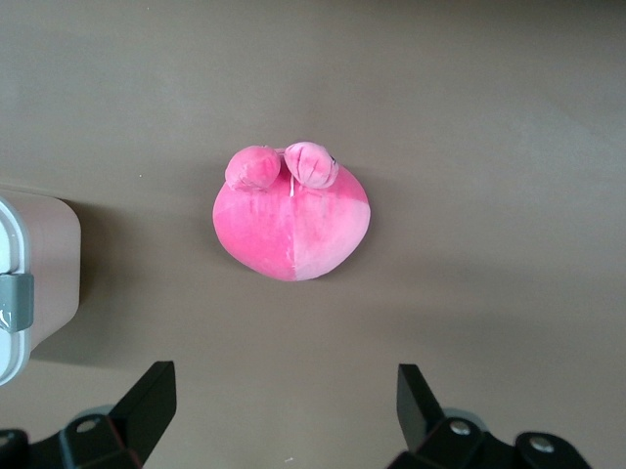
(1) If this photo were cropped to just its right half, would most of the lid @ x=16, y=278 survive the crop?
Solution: no
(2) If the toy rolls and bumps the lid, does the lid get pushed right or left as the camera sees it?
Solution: left
